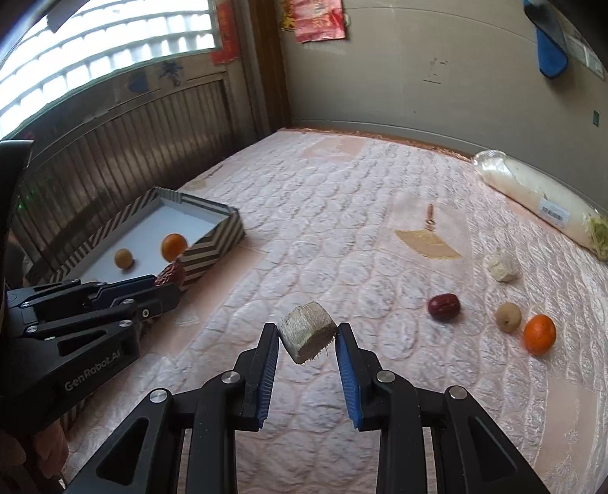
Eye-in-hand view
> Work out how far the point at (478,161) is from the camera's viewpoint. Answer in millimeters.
317
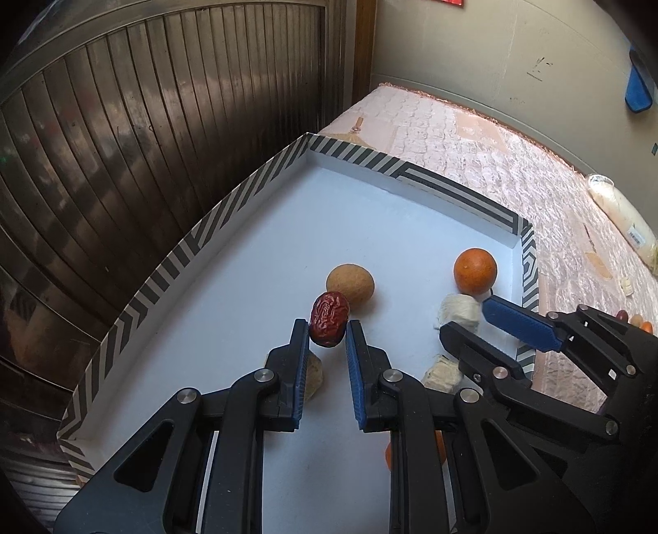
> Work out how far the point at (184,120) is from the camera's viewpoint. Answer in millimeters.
217
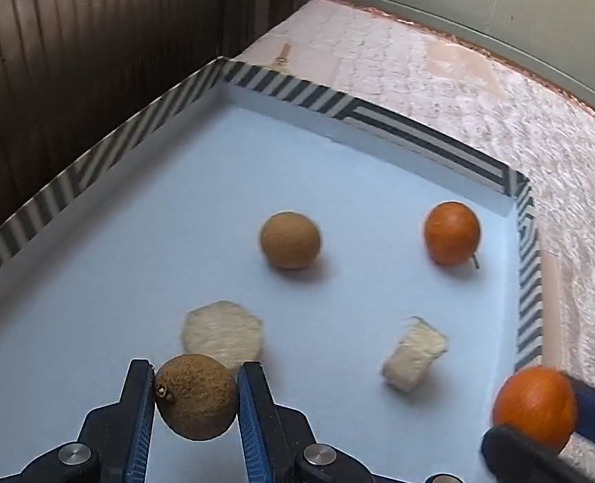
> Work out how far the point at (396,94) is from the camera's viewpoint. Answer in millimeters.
368
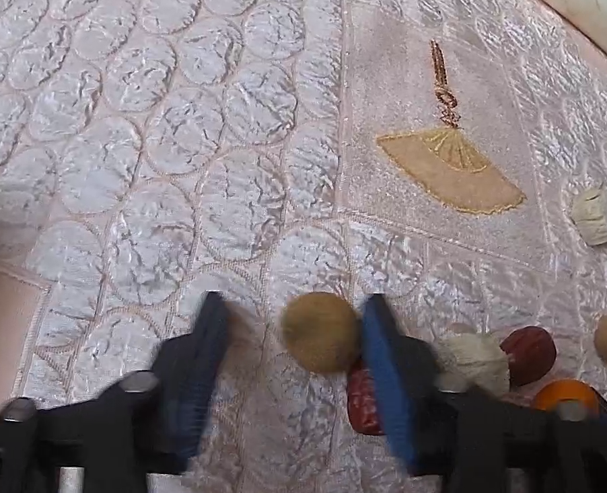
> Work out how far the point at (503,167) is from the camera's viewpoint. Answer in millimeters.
180
